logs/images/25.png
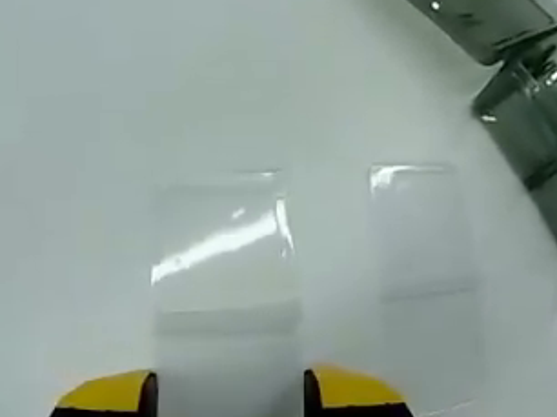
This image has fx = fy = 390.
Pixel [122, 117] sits 15.3 centimetres from the camera.
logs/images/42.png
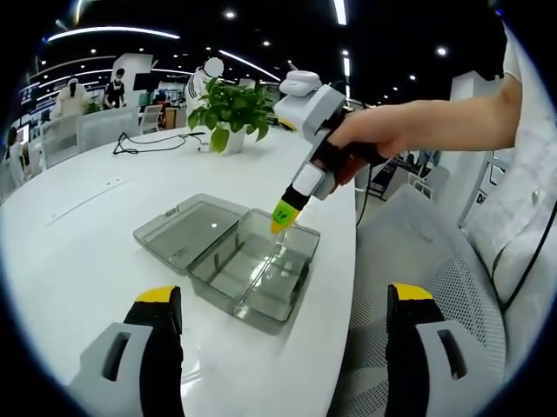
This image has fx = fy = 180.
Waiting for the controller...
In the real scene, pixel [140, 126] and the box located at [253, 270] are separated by 278.8 centimetres, point to point.
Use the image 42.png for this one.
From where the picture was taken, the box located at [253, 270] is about 23.8 centimetres away.
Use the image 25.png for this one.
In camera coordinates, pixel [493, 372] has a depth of 14.1 centimetres.
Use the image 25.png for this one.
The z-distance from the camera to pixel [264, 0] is 19.6 centimetres.
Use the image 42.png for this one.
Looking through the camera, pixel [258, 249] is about 27.6 centimetres away.
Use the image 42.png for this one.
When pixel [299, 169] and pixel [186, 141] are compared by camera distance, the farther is pixel [186, 141].
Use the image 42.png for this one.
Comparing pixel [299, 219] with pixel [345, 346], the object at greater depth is pixel [299, 219].
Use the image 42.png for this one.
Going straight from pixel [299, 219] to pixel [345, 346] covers 26.2 centimetres.
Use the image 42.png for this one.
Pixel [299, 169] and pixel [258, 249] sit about 14.9 centimetres from each other.
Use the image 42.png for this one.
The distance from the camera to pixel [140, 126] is 180.5 centimetres.
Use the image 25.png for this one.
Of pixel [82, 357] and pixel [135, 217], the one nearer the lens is pixel [82, 357].
